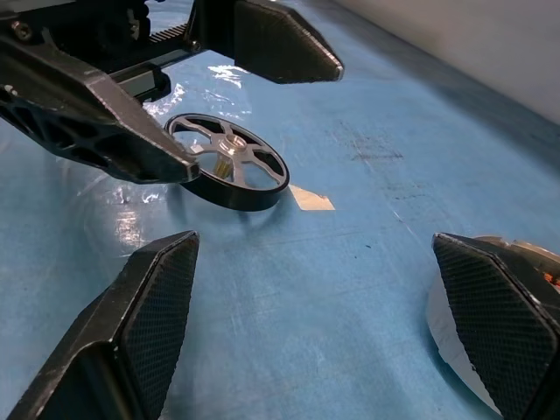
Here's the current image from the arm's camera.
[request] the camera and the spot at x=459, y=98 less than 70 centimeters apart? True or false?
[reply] true
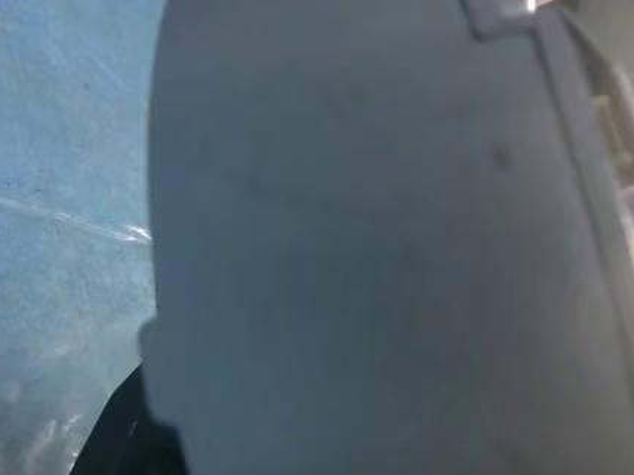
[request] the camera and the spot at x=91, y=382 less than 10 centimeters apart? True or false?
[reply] false
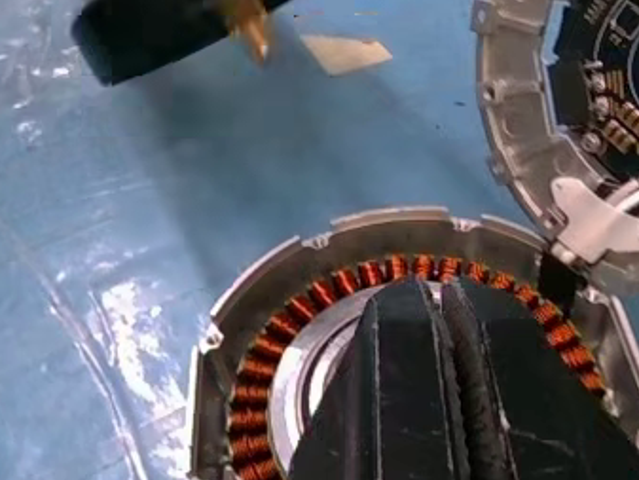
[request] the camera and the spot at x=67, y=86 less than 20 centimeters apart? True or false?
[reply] false
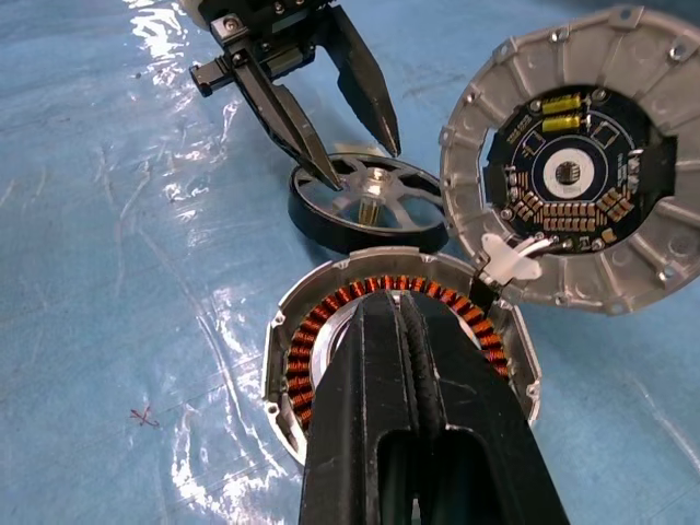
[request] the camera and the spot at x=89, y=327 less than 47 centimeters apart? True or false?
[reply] true
